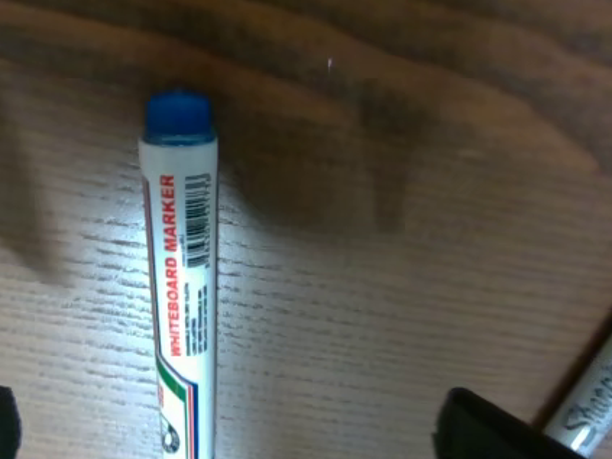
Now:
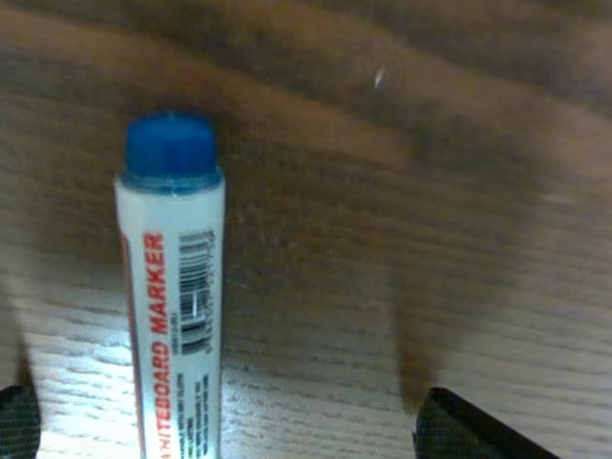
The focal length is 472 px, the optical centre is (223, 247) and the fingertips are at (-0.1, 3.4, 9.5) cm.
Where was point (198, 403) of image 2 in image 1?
[200, 307]
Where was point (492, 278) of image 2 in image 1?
[425, 217]
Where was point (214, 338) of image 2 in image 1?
[211, 256]
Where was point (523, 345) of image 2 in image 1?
[448, 270]
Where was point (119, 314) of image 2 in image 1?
[139, 245]
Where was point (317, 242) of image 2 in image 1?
[288, 188]
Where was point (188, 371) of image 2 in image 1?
[192, 281]
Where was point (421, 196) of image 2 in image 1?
[366, 151]
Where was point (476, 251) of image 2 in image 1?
[411, 195]
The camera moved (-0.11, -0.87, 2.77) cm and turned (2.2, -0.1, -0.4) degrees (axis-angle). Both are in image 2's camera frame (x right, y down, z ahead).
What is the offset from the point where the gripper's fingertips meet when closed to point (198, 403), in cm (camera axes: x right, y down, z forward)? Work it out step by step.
Same point in image 1: (200, 307)
Lens distortion: small
With the camera's turn undone = (200, 307) rotated by (-2.2, 0.1, 0.4) degrees = (200, 325)
Shift in y = 325 − 403 = -78 px
Pixels from centre = 325 − 247 = 78 px
Depth = (focal length × move down − pixels from centre × move ahead) / shift = (472 × (-0.87) − 78 × 2.77) / (-78) = (-410.64 − 216.06) / (-78) = -626.7 / (-78) = 8.0 cm
Right of the camera = (x − centre x) × depth / focal length = (198 − 223) × 8.0 / 472 = -0.4 cm
Down from the camera = (y − centre y) × depth / focal length = (403 − 247) × 8.0 / 472 = 2.6 cm
Offset = (right, down, depth) − fingertips = (-0.4, 2.6, 8.0) − (-0.1, 3.4, 9.5) = (-0.3, -0.8, -1.5) cm
Is that point where the fingertips would close? maybe
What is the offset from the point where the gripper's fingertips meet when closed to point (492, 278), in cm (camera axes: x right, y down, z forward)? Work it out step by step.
Same point in image 1: (425, 217)
Lens distortion: small
With the camera's turn undone = (425, 217) rotated by (-2.2, 0.1, 0.4) degrees = (426, 237)
Shift in x = 426 − 492 = -66 px
Pixels from centre = 426 − 223 = 203 px
Depth = (focal length × move right − pixels from centre × move ahead) / shift = (472 × (-0.11) − 203 × 2.77) / (-66) = (-51.92 − 562.31) / (-66) = -614.23 / (-66) = 9.3 cm
Right of the camera = (x − centre x) × depth / focal length = (492 − 223) × 9.3 / 472 = 5.3 cm
Down from the camera = (y − centre y) × depth / focal length = (278 − 247) × 9.3 / 472 = 0.6 cm
Offset = (right, down, depth) − fingertips = (5.3, 0.6, 9.3) − (-0.1, 3.4, 9.5) = (5.4, -2.8, -0.2) cm
Is that point where the fingertips would close? no
